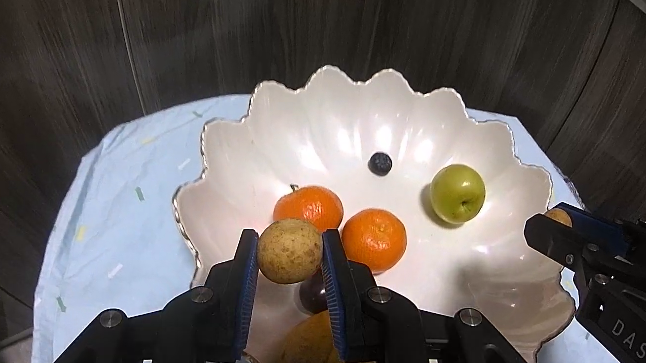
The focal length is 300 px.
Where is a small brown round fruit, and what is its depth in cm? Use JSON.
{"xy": [289, 251], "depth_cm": 10.4}
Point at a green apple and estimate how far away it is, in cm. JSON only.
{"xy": [457, 192], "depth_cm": 20.4}
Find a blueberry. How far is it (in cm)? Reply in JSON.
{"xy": [381, 163], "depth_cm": 25.9}
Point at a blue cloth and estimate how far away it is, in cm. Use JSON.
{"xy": [121, 191], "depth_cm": 23.4}
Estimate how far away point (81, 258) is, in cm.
18.5
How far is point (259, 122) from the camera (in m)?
0.23
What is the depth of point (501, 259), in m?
0.19
